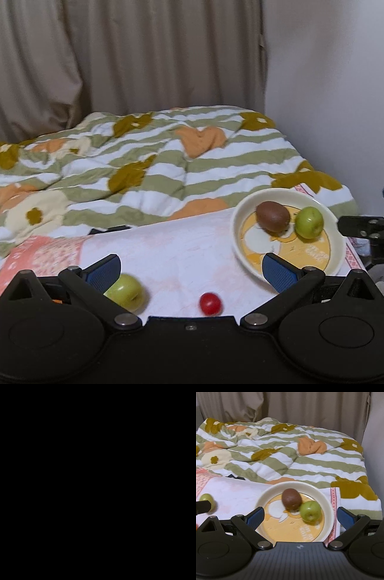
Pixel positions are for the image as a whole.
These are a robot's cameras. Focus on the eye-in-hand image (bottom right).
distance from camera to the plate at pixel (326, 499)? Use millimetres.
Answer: About 313 mm.
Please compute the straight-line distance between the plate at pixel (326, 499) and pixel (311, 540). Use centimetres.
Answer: About 11.4 cm.
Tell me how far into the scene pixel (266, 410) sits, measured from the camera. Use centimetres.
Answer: Roughly 121.2 cm.
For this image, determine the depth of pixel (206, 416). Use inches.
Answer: It's about 48.9 in away.
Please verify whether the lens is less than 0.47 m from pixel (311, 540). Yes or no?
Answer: Yes.
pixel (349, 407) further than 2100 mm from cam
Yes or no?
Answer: No.
